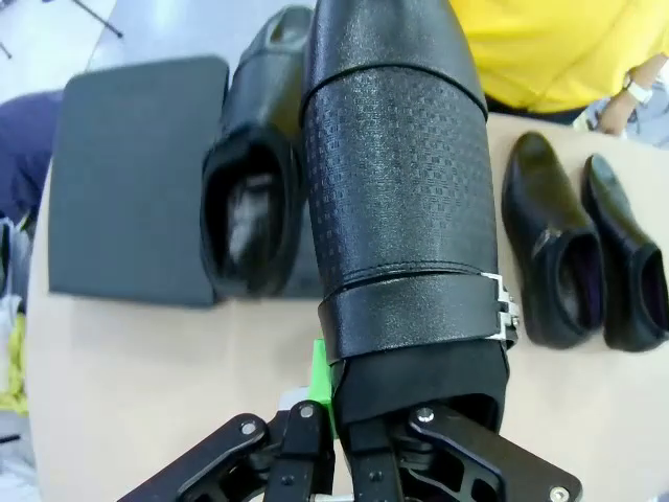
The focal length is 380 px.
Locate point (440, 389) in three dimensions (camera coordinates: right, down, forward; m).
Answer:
(0.027, 0.035, 0.095)

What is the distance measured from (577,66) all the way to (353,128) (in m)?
0.508

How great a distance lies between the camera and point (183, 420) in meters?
0.383

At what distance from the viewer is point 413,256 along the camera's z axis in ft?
0.336

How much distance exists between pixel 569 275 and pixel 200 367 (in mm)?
429

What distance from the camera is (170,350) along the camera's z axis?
0.398 metres

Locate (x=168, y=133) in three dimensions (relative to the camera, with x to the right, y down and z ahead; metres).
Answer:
(-0.168, -0.123, 0.338)

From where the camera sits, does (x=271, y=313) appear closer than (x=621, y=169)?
Yes

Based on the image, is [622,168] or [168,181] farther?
[622,168]

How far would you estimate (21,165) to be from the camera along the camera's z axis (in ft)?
2.225

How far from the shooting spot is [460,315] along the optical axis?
10.0 cm

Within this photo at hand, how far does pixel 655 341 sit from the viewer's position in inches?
12.95

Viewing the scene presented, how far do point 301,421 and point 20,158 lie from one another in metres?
0.990

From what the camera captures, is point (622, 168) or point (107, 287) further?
point (622, 168)

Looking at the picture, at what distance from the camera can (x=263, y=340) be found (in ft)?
1.327

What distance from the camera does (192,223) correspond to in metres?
0.345

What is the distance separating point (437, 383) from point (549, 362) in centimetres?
40.2

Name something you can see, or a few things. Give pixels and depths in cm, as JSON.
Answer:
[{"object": "placed shoe", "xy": [252, 209], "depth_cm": 29.1}, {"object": "stand", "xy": [127, 168], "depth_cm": 33.9}]
